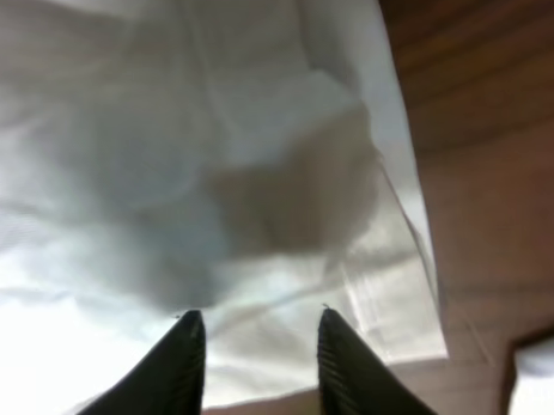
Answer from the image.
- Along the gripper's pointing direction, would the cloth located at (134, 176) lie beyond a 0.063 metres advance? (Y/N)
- N
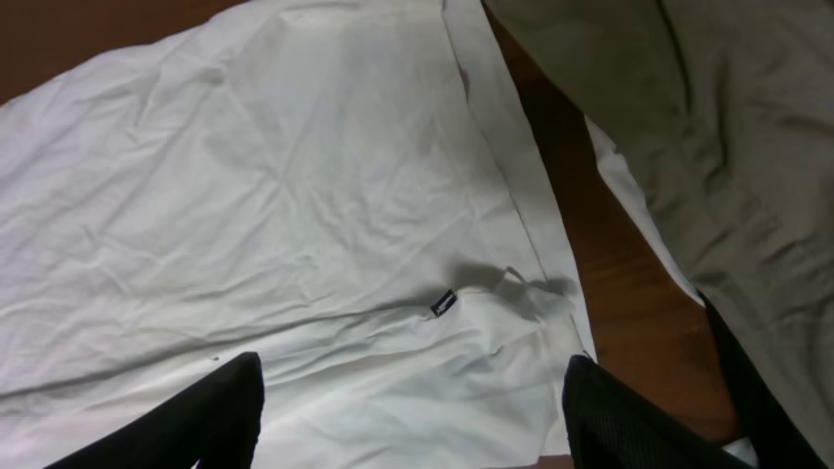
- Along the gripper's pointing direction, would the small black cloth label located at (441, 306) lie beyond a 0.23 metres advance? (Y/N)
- N
